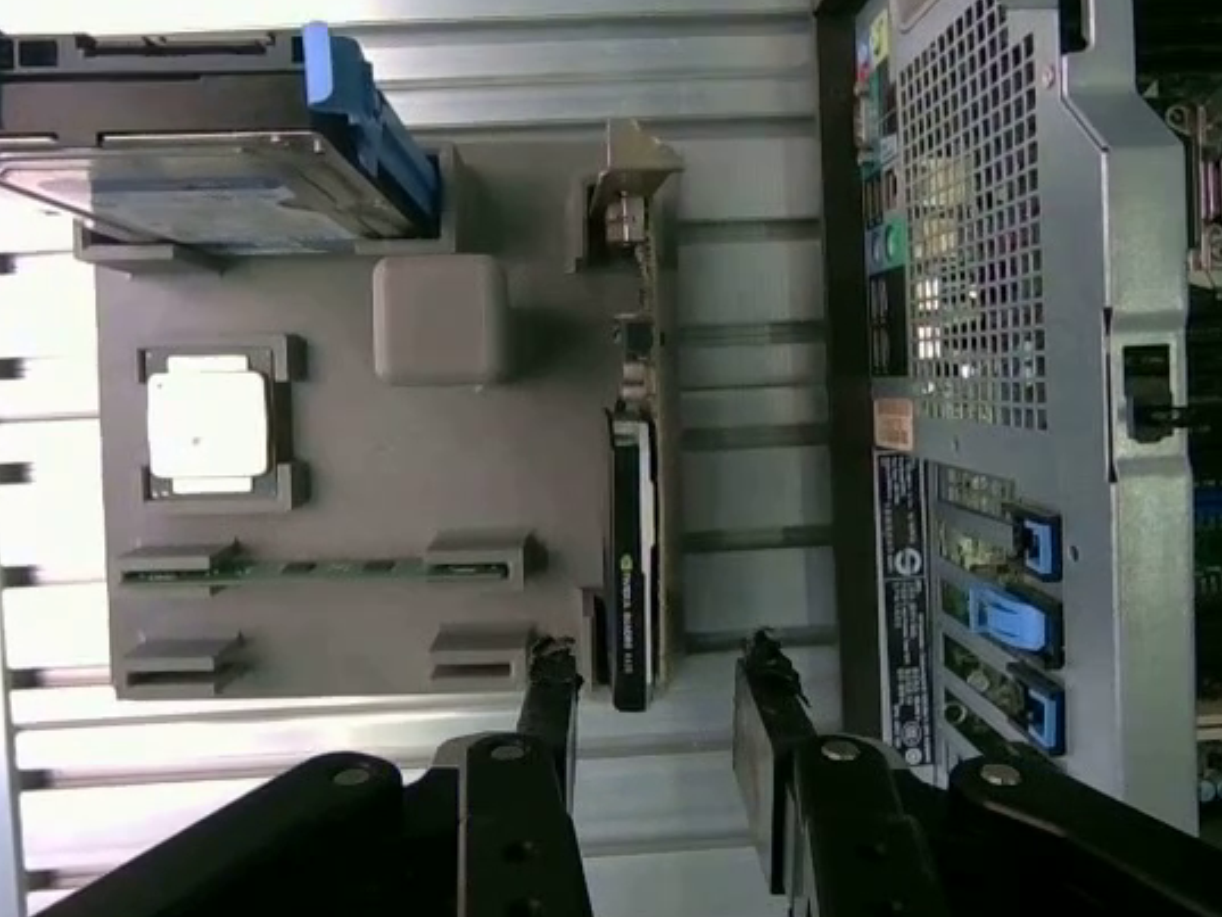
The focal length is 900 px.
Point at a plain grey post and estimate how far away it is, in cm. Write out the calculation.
Location: (440, 317)
Endpoints: (375, 321), (511, 318)
Size in pixels = √((511 - 375)² + (321 - 318)²) = 136 px
Actual size ≈ 3.0 cm
Distance = focal length · actual size / size in pixels = 900 · 3.0 / 136 = 19.9 cm
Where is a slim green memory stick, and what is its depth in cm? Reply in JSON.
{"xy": [326, 569], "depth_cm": 32.4}
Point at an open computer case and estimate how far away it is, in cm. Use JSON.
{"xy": [1006, 310], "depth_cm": 22.3}
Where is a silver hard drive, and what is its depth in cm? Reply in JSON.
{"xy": [190, 153], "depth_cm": 19.5}
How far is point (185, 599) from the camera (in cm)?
33.7
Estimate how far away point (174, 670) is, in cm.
31.8
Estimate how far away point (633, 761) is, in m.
0.351
